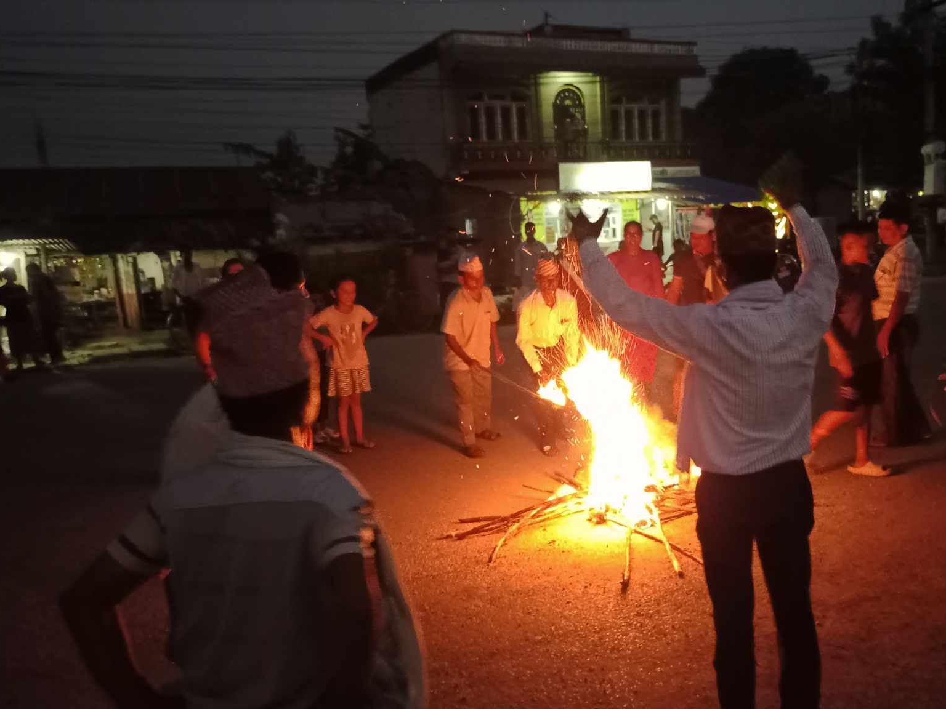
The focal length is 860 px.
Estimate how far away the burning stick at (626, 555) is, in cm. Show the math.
Opposite edges: (630, 526), (623, 592)
True span ≈ 37.9 cm
Span in the image = √((630 − 623)² + (592 − 526)²) = 66 px
Distance = focal length × true span ÷ span in the image = 860 × 37.9 ÷ 66 = 493.8 cm
